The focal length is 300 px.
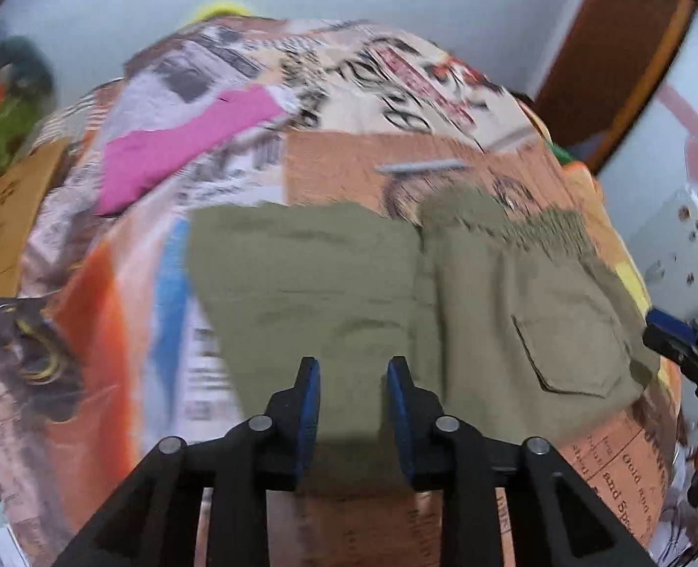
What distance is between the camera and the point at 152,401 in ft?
0.497

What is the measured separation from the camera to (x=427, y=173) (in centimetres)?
31.8

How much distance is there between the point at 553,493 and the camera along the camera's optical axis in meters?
0.045

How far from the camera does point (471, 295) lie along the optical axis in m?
0.159

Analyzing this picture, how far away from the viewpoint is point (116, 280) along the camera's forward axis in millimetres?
207

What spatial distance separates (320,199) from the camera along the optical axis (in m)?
0.251

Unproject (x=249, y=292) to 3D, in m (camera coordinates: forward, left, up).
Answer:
(0.155, 0.052, -0.005)

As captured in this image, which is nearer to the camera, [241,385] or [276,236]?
[241,385]

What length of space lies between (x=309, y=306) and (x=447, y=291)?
3.01 inches

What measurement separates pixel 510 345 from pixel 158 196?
29.8cm

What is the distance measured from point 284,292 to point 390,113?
0.307 meters

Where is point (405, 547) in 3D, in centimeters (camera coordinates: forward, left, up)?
(9.2, -2.4, -11.4)

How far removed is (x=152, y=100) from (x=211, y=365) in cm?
49.9

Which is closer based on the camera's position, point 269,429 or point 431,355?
point 269,429

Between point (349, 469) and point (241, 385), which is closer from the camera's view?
point (349, 469)

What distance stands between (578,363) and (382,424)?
0.118m

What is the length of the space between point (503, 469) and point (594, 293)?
18.3cm

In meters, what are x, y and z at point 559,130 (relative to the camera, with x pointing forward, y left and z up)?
(1.587, -1.502, 1.116)

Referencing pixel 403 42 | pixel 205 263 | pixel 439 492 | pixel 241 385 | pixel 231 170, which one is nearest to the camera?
pixel 439 492

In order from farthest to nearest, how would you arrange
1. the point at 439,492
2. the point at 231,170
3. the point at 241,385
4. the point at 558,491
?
the point at 231,170, the point at 241,385, the point at 439,492, the point at 558,491

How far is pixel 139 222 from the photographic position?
0.729ft

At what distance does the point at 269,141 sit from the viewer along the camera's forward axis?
30.0 cm

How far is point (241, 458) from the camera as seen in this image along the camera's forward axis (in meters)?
0.062
